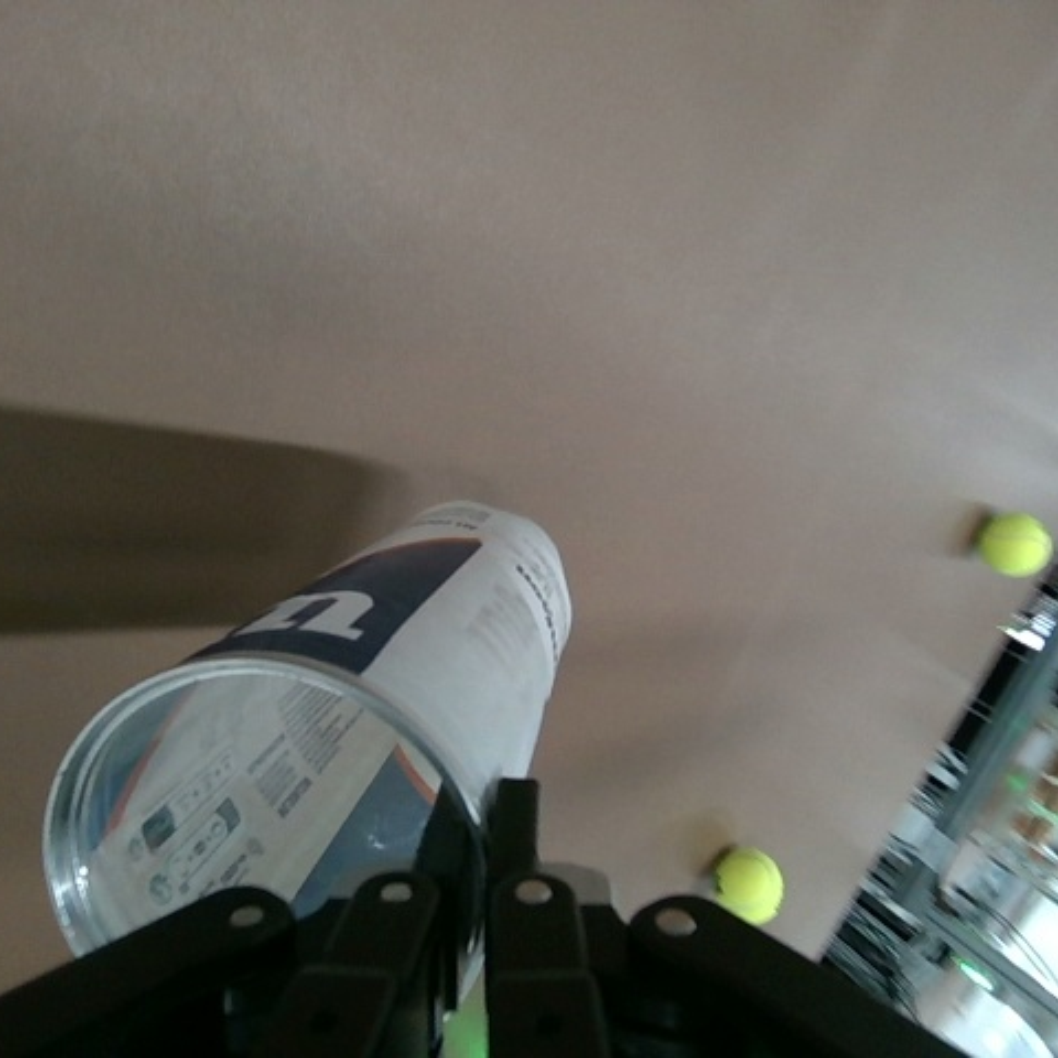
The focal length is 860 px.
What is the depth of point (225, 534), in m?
0.309
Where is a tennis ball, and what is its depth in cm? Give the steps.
Pixel: (746, 876)
Endpoints: (717, 862), (780, 903)
Span in pixels = sqrt((780 - 717)**2 + (903 - 862)**2) = 75 px
True span ~ 7.0 cm
Depth = focal length * true span / span in pixels = 860 * 7.0 / 75 = 80.3 cm
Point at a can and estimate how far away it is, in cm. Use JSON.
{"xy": [292, 761], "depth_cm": 20.5}
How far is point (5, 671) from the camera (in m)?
0.277
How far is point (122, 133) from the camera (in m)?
0.232
